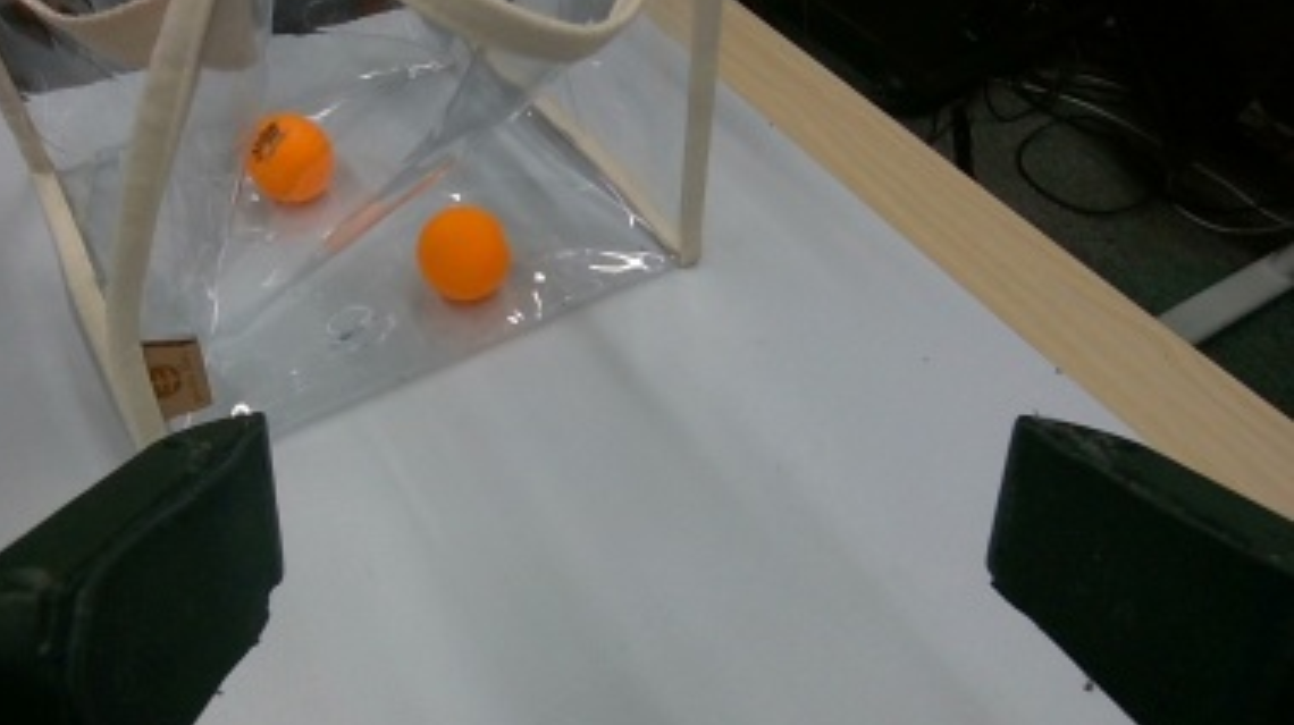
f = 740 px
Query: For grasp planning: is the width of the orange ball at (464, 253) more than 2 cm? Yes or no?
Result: yes
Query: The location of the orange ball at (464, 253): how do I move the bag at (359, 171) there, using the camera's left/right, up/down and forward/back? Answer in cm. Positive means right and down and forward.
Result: (6.4, 5.6, -7.2)
